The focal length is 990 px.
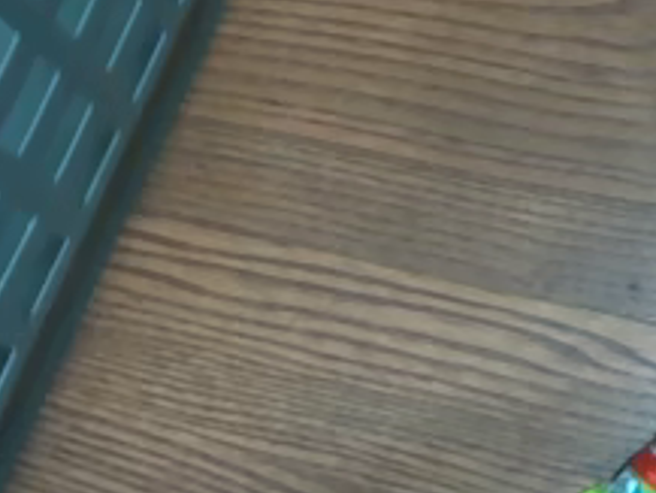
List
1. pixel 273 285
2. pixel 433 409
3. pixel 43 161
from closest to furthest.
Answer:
pixel 43 161 < pixel 433 409 < pixel 273 285

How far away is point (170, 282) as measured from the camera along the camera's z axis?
362mm

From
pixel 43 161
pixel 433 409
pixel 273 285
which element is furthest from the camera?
pixel 273 285

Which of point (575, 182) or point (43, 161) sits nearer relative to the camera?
point (43, 161)

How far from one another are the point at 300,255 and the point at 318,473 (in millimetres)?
75

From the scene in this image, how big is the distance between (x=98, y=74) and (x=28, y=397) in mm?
117

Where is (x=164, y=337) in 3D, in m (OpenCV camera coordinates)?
(-0.053, 0.031, 0.357)

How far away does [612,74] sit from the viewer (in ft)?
1.103

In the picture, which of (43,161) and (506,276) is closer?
(43,161)

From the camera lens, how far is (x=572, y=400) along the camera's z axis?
0.308m

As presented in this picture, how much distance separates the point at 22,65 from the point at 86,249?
0.312 feet

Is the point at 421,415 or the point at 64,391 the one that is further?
the point at 64,391

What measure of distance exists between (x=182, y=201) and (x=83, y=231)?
0.052 m

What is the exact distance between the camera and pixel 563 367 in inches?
12.29

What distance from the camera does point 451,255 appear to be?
335 mm

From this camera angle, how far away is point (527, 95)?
1.126 feet

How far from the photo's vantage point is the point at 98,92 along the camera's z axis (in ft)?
1.005

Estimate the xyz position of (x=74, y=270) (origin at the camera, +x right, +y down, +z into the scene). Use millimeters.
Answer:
(-79, 8, 343)

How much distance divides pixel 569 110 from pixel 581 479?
0.127 m

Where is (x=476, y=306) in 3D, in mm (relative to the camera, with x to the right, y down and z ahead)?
(50, 20, 327)

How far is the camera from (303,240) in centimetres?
35.2

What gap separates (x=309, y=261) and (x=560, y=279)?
87 millimetres

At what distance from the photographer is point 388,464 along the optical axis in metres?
0.321
